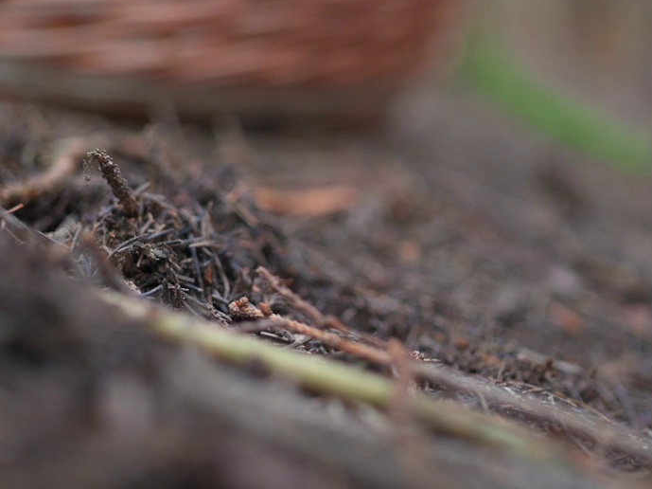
How wide is the wood chip at (306, 200), so I know how far to open the claw?
0.013 metres
Report the depth value at the wood chip at (306, 200).
A. 0.112 metres
B. 0.231 metres
C. 0.476 metres
D. 0.982 metres
C
Give an estimate of the overall length of the wood chip at (306, 200).
A. 0.048 metres
B. 0.078 metres
A
